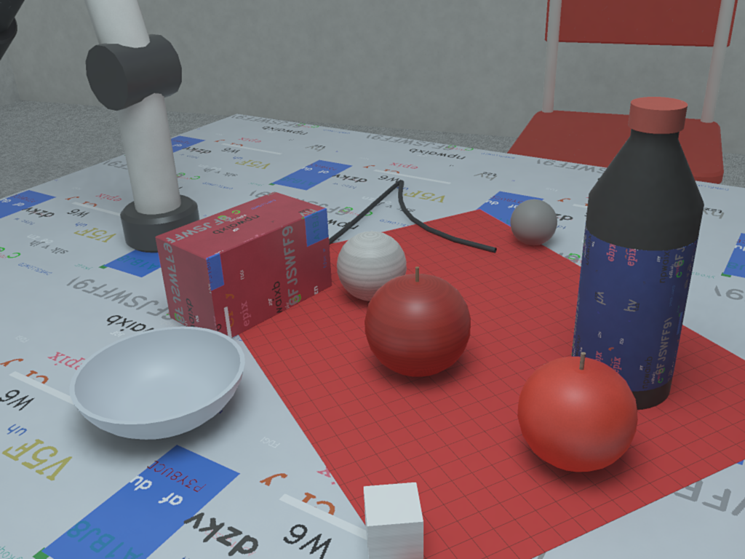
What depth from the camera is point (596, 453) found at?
39.5 cm

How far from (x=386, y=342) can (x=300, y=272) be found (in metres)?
0.144

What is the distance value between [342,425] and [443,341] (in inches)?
3.31

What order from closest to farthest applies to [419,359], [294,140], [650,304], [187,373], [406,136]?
1. [650,304]
2. [419,359]
3. [187,373]
4. [294,140]
5. [406,136]

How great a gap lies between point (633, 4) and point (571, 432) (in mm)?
1606

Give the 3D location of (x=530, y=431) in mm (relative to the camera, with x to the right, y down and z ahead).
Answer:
(87, 84, 410)

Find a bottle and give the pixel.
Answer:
(640, 253)

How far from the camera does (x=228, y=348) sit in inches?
19.85

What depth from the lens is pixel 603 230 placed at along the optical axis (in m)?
0.432

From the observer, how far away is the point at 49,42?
156.80 inches

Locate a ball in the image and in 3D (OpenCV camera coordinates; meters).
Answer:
(369, 263), at (-0.002, -0.012, 0.576)

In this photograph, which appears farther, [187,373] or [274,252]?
[274,252]

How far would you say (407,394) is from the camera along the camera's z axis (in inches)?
19.50

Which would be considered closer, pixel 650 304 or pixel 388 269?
pixel 650 304

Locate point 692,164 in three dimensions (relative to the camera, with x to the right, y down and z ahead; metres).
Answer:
(0.654, -0.236, 1.519)

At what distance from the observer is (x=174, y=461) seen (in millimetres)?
445

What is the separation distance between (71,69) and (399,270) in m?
3.959

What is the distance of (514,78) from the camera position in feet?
10.400

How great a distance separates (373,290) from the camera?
58.4 centimetres
